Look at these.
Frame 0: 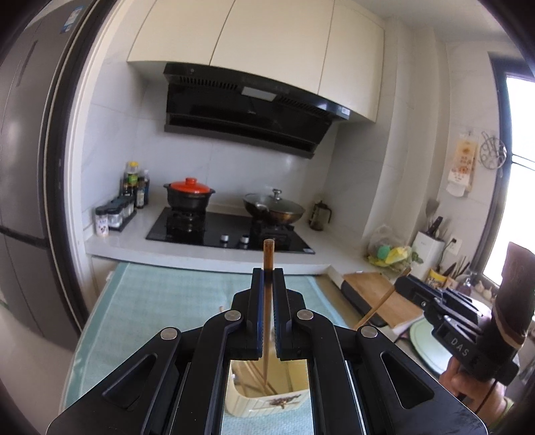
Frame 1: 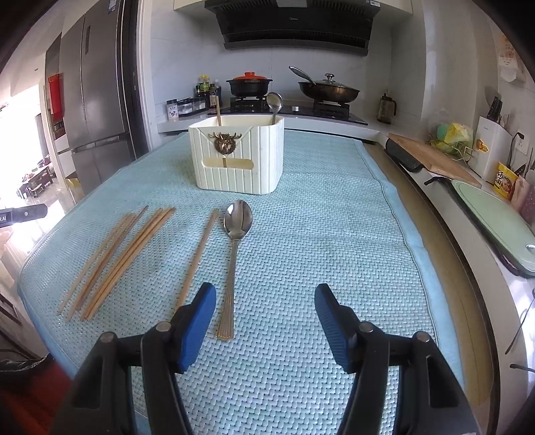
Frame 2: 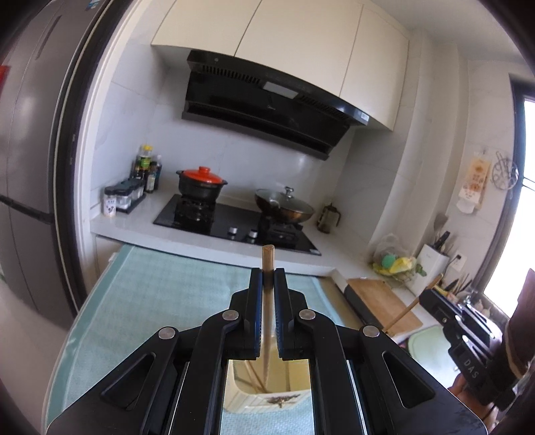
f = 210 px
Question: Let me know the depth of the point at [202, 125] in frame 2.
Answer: 1050 millimetres, roughly.

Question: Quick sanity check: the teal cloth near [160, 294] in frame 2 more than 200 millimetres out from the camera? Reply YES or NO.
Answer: YES

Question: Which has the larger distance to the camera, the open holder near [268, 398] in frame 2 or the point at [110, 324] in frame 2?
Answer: The point at [110, 324] in frame 2 is deeper.

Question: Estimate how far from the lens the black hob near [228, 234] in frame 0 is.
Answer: It's about 853 millimetres away.

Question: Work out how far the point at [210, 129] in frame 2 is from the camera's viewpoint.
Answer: 1069 millimetres, roughly.

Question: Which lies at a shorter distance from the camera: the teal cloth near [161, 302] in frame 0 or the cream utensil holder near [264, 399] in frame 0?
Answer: The cream utensil holder is closest.

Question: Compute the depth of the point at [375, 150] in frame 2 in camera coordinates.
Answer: 1020 millimetres.

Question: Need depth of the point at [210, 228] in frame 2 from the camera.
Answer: It's 840 millimetres away.

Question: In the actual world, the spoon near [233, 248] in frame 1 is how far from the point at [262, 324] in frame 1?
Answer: Looks like 110 millimetres.

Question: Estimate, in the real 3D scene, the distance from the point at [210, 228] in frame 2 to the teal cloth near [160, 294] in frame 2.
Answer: Straight line: 392 millimetres.

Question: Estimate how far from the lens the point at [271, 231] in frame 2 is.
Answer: 979 millimetres.

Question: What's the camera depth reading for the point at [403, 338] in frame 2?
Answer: Roughly 468 millimetres.

